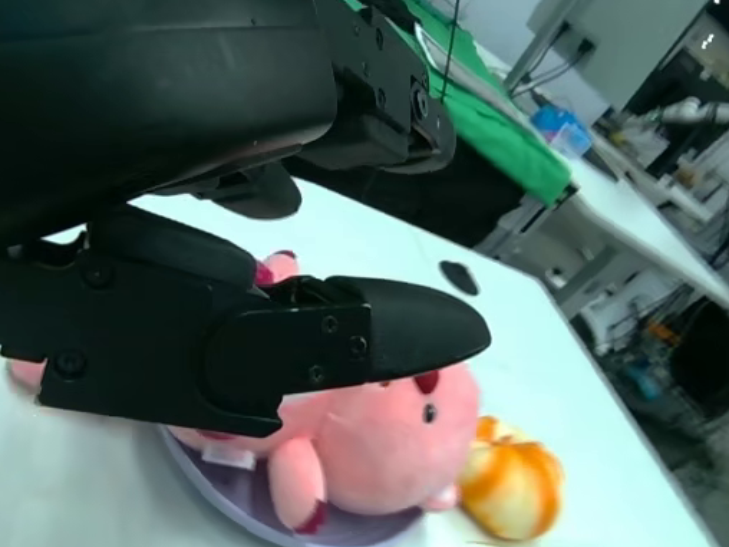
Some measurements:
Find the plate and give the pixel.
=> (314, 541)
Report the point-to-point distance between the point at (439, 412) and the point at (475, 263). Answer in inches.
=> ~19.6 inches.
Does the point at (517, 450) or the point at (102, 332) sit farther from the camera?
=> The point at (517, 450).
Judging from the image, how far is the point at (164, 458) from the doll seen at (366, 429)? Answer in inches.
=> ~4.4 inches.
